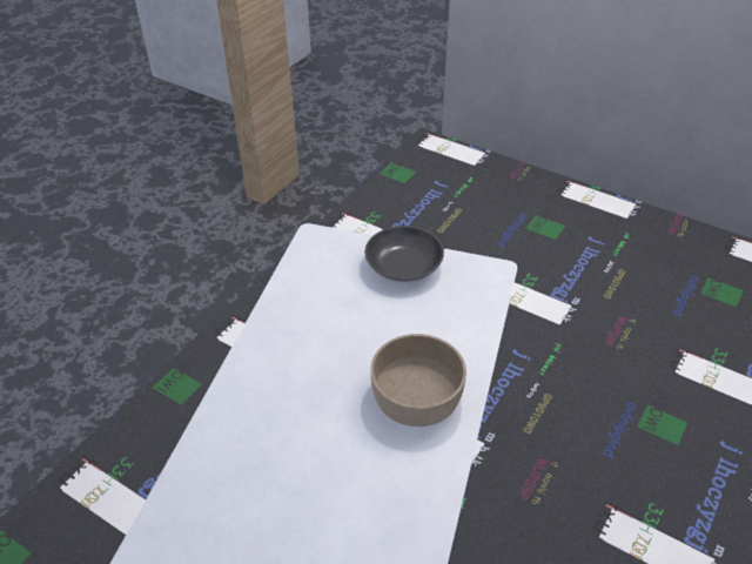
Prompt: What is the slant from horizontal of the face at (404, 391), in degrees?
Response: 0

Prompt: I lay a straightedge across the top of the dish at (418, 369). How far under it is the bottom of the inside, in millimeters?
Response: 28

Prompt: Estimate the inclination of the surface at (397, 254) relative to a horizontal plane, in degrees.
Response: 2

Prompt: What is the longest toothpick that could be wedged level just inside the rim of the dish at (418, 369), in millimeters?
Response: 87

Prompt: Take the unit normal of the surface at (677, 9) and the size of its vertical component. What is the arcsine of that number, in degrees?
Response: 0

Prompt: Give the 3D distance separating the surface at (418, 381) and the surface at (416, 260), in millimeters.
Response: 183

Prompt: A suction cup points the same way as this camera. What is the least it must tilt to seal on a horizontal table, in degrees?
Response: 46

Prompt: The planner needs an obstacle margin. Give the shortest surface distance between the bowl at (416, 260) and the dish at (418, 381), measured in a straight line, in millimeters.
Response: 94

